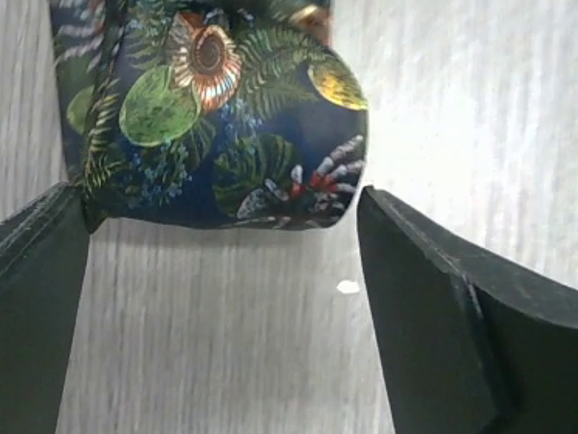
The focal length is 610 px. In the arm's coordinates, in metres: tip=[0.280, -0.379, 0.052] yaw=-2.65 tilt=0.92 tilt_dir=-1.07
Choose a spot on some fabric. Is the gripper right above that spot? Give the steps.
Fabric: at (208, 117)
Spot straight below the gripper: (224, 201)
Gap right in the image ≈ -0.004 m
Gap up in the image ≈ 0.020 m
Image right, in the arm's axes = (cos(yaw), sin(yaw)) = (cos(-2.65), sin(-2.65)) = (-0.882, -0.472)
Image up, in the arm's axes = (-sin(yaw), cos(yaw)) = (0.472, -0.882)
Move = gap right * image right + gap up * image up = -0.004 * (-0.882, -0.472) + 0.020 * (0.472, -0.882) = (0.013, -0.016) m
Target = tip + move = (0.280, -0.379) + (0.013, -0.016) = (0.293, -0.395) m
Distance to move = sqrt(0.013^2 + (-0.016)^2) = 0.021 m
Lined up (within 0.02 m)? 0.021 >= 0.02, so no
